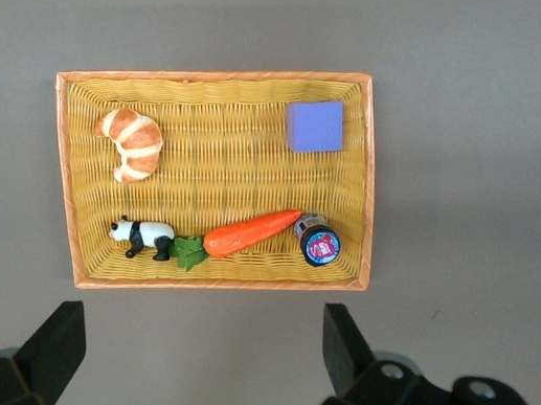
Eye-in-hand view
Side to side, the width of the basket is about 28cm.
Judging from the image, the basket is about 40cm long.
